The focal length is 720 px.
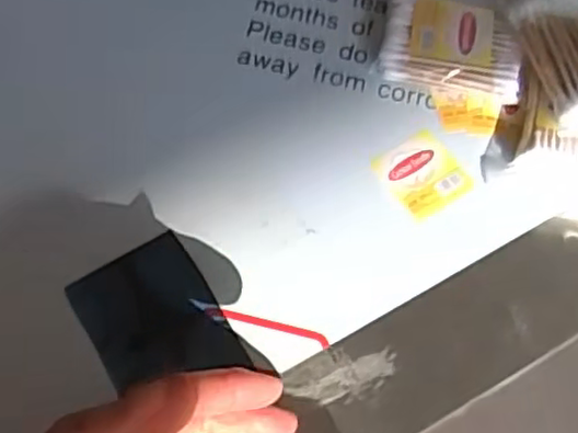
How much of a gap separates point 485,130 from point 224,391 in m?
0.207

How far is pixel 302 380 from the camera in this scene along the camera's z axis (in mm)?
332

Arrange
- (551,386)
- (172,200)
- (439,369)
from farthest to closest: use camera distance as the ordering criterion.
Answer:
(551,386) → (172,200) → (439,369)

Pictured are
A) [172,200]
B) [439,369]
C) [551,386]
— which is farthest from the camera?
[551,386]

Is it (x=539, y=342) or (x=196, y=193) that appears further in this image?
(x=196, y=193)

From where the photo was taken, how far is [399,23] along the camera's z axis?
400 millimetres

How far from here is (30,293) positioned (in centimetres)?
38.2

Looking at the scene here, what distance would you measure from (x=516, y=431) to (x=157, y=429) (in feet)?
1.904

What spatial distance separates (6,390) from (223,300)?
0.138m

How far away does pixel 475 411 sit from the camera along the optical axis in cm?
73.4

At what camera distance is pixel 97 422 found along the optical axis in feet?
0.801

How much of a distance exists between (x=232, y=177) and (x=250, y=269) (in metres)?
0.053

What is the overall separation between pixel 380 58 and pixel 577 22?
0.103 meters

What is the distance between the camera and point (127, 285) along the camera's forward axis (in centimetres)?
35.0

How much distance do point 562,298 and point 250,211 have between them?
0.529ft

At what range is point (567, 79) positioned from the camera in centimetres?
36.1

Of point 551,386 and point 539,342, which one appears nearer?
point 539,342

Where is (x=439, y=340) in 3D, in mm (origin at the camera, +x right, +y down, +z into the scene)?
(72, 59, 341)

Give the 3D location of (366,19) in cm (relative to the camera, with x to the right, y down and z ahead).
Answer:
(4.4, -11.2, 42.1)

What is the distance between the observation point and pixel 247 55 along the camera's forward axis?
40.9cm

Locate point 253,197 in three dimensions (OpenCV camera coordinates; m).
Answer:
(-0.018, -0.009, 0.373)

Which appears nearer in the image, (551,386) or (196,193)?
(196,193)

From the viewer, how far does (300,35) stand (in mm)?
415
